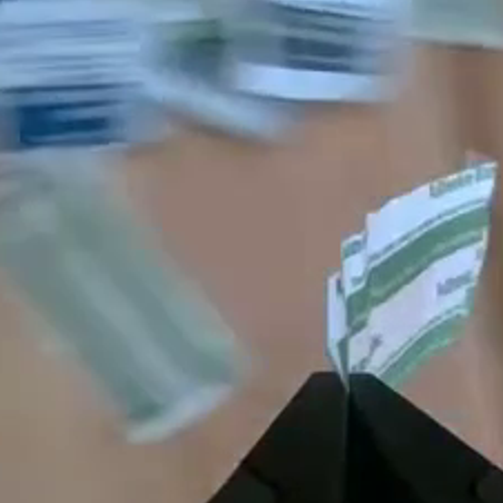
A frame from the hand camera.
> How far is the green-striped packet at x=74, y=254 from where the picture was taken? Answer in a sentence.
The green-striped packet at x=74, y=254 sits 8.0 in from the camera.
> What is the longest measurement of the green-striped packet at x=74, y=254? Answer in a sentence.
The overall length of the green-striped packet at x=74, y=254 works out to 3.5 in.
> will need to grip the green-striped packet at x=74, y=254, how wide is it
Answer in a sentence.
A grasp on the green-striped packet at x=74, y=254 requires a jaw opening of about 1.4 in.
